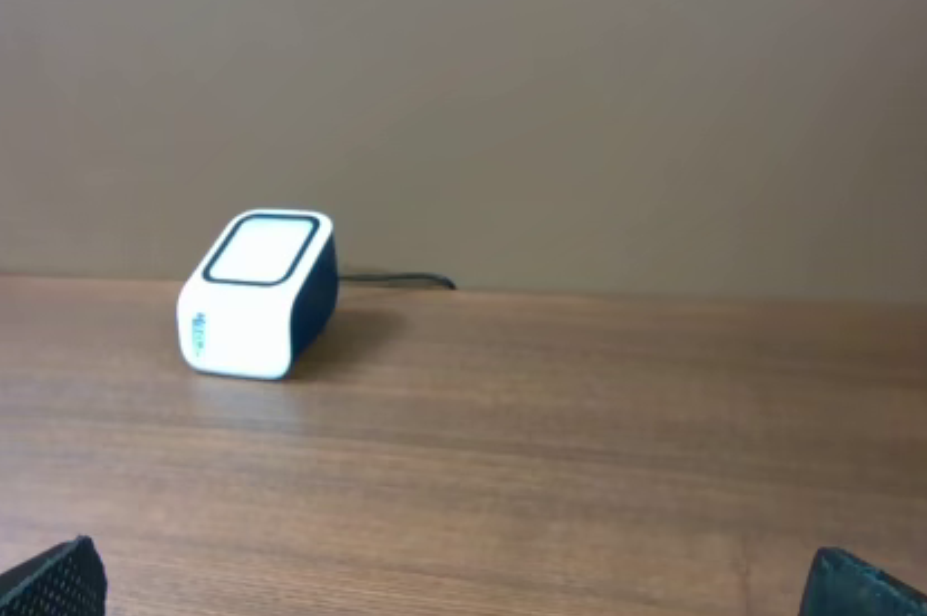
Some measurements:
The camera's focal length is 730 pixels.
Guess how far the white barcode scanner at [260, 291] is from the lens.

Relative to the camera, the white barcode scanner at [260, 291] sits at a depth of 0.501 m.

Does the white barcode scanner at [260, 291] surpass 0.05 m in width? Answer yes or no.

Yes.

